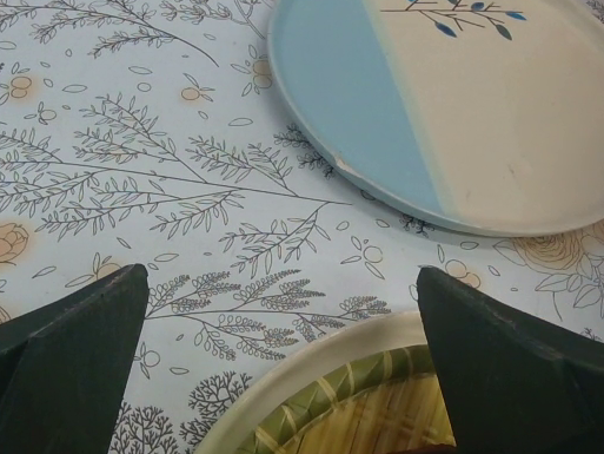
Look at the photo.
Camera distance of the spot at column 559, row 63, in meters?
0.263m

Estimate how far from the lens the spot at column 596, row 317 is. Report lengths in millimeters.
200mm

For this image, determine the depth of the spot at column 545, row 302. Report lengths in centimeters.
20.0cm

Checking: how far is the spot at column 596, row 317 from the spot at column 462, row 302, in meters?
0.121m

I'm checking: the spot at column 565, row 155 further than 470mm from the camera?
no

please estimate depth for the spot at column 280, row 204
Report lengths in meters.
0.201m

